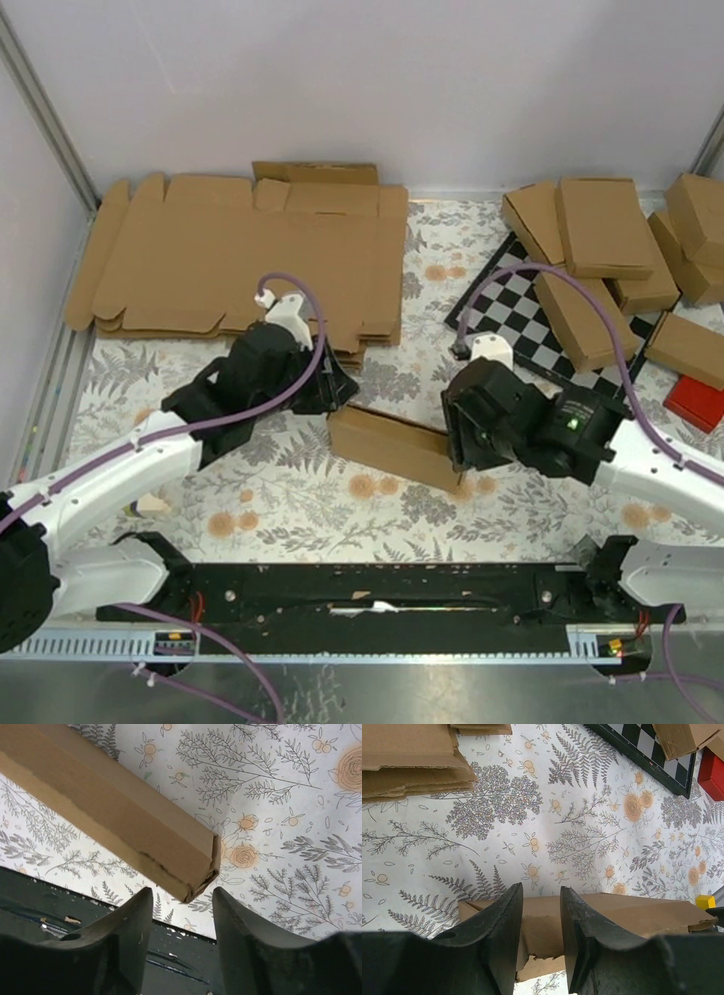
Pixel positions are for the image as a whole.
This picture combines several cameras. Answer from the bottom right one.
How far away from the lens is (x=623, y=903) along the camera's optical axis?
0.787 feet

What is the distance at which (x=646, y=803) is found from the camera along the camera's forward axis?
0.417 m

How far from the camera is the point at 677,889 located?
0.461 metres

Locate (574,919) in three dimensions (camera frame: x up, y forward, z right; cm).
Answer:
(-2.3, 9.2, 1.2)

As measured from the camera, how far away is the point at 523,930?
0.145m

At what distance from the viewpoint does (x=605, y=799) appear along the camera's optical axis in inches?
14.43

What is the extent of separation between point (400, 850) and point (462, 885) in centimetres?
6.7

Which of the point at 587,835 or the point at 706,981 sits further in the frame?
the point at 587,835

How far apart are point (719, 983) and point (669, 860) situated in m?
0.470

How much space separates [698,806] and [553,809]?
1.211 feet

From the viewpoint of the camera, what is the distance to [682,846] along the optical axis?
18.55 inches

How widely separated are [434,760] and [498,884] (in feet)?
0.471

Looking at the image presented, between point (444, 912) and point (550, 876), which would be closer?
point (444, 912)

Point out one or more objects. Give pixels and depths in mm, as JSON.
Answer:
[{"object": "box", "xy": [632, 915], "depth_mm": 207}]

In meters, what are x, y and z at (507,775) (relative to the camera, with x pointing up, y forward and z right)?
(0.099, 0.286, -0.041)

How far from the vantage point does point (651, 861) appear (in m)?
0.422

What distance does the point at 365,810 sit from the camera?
21.5 centimetres

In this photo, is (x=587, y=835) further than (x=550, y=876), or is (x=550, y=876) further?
(x=587, y=835)
